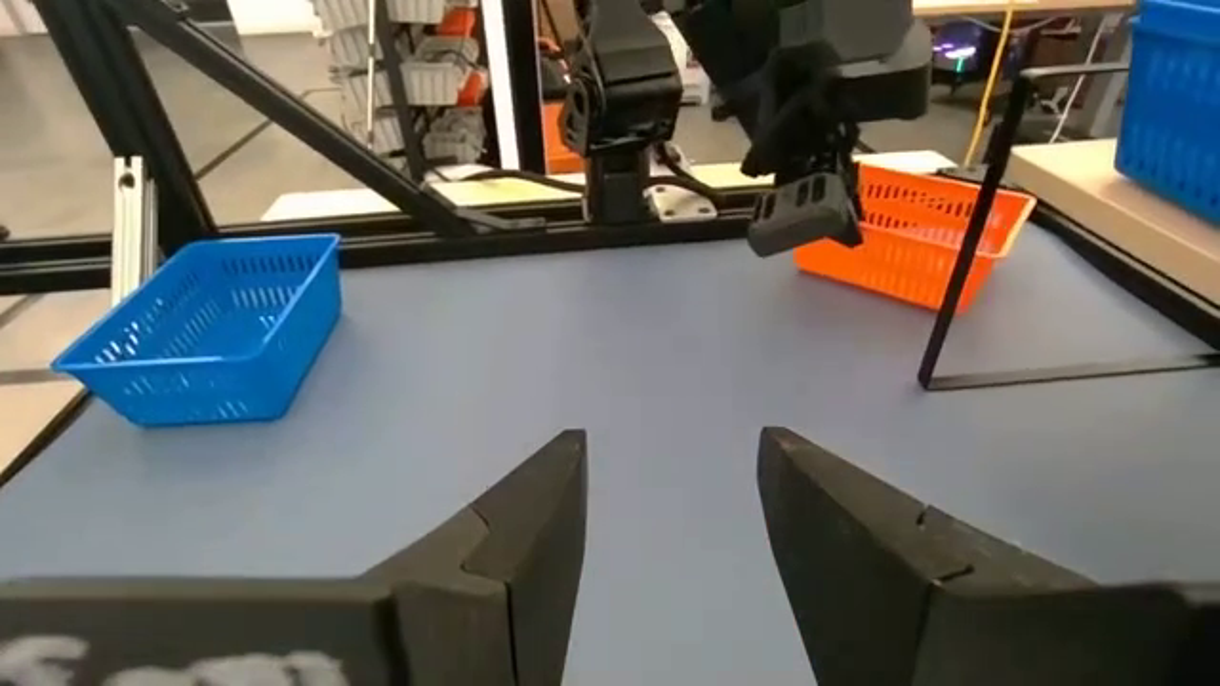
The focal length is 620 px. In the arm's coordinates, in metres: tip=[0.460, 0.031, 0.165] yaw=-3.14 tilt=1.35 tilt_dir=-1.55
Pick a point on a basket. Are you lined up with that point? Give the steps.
Basket: at (172, 340)
Where the gripper would land if it went straight down: below the image
Offset right in the image ≈ -0.318 m
Offset up in the image ≈ 0.264 m
Image right, in the arm's axes = (cos(yaw), sin(yaw)) = (cos(-3.14), sin(-3.14)) = (-1.000, -0.002)
Image up, in the arm's axes = (-sin(yaw), cos(yaw)) = (0.002, -1.000)
Move = offset right × image right + offset up × image up = -0.318 × (-1.000, -0.002) + 0.264 × (0.002, -1.000) = (0.319, -0.263) m
Goal = tip + move = (0.460, 0.031) + (0.319, -0.263) = (0.779, -0.232) m
Length of the move = √(0.319² + (-0.263)²) = 0.413 m
Lined up (within 0.02 m)? 0.413 ≥ 0.02, so no
